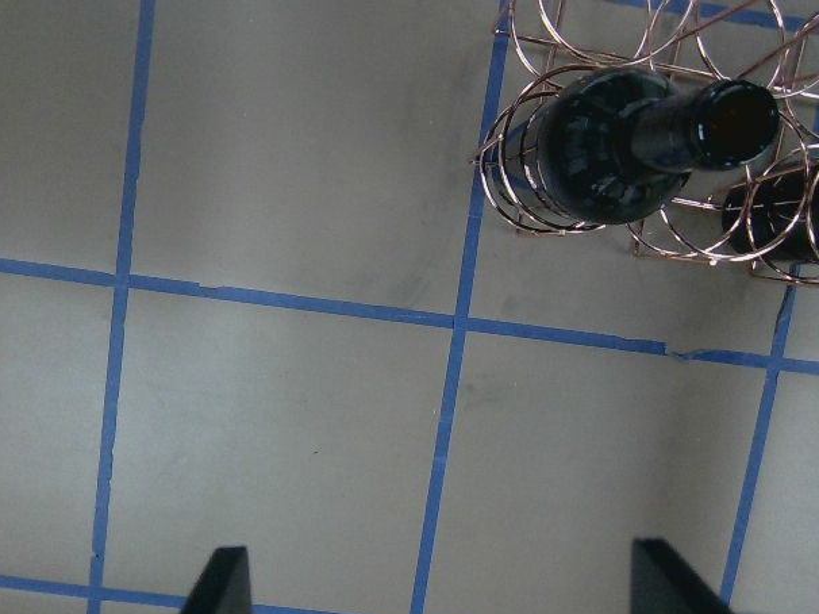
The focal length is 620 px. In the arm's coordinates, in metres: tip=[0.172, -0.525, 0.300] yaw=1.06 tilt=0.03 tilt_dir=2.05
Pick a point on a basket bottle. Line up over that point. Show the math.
Basket bottle: at (630, 141)
Where the gripper would land: (399, 378)
Gap right in the picture ~ 0.089 m
Gap up in the picture ~ 0.126 m
Picture right, in the arm's axes = (cos(yaw), sin(yaw)) = (cos(1.06), sin(1.06)) = (0.489, 0.872)
Picture up, in the arm's axes = (-sin(yaw), cos(yaw)) = (-0.872, 0.489)
Move = gap right * picture right + gap up * picture up = 0.089 * (0.489, 0.872) + 0.126 * (-0.872, 0.489) = (-0.066, 0.139) m
Target = tip + move = (0.172, -0.525) + (-0.066, 0.139) = (0.106, -0.386) m
Length of the move = sqrt((-0.066)**2 + 0.139**2) = 0.154 m
Lined up before moving (within 0.02 m)? 0.154 >= 0.02, so no
